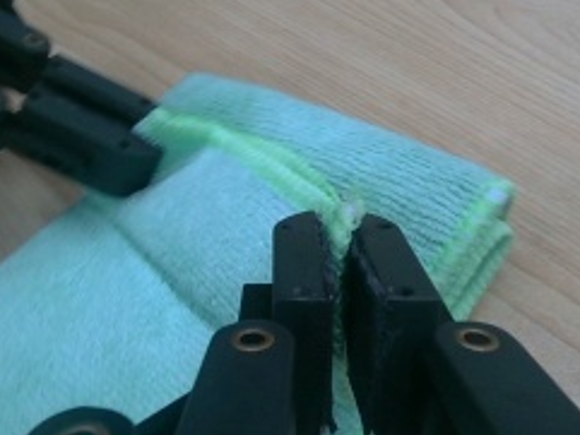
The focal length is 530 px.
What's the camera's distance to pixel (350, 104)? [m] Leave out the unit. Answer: 0.193
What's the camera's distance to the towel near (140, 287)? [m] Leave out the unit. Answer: 0.121
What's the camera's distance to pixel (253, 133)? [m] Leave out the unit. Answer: 0.143
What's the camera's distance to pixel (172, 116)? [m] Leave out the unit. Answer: 0.151
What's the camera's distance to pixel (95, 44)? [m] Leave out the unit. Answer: 0.252
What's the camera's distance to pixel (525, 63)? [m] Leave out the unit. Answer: 0.191
